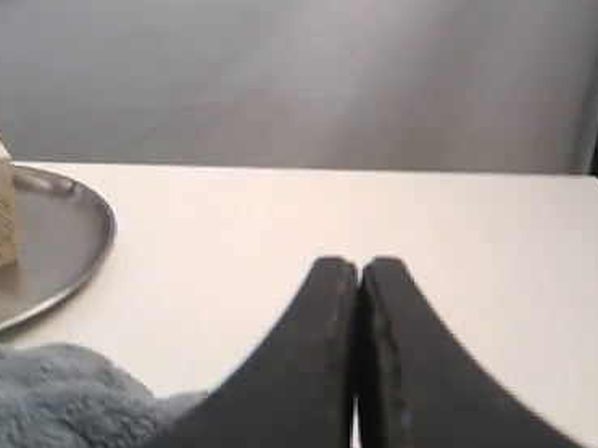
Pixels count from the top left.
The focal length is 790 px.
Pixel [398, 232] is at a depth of 0.608 meters.
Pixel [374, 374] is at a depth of 0.091 meters.
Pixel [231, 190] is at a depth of 0.661 meters.
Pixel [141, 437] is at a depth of 0.250 meters.
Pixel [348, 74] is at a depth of 1.097 meters.
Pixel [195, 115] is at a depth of 1.141 meters.
